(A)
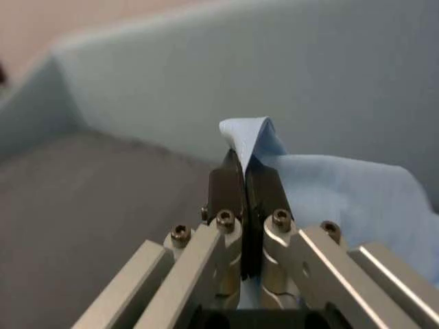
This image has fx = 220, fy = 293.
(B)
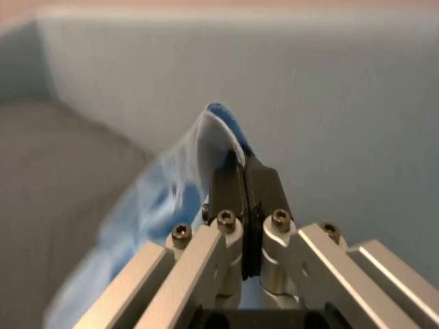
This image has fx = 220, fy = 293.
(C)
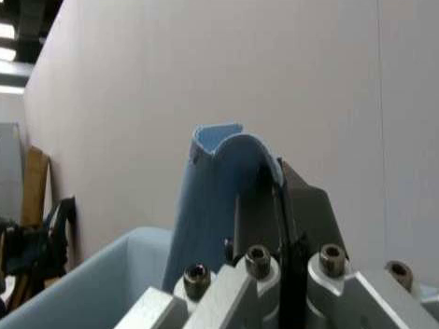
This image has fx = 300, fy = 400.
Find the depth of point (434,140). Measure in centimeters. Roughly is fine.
53 cm

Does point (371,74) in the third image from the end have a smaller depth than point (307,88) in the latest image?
Yes

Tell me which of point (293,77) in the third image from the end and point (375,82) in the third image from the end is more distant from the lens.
Point (293,77) in the third image from the end

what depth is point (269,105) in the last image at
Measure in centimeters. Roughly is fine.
86 cm

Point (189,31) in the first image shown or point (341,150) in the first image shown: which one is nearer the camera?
Point (341,150) in the first image shown

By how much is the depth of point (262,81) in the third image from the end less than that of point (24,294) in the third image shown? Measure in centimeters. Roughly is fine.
206 cm

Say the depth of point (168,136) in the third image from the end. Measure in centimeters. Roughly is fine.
88 cm

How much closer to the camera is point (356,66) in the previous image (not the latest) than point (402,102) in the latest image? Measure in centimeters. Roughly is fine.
16 cm

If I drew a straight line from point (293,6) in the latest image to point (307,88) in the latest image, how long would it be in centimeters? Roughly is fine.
17 cm

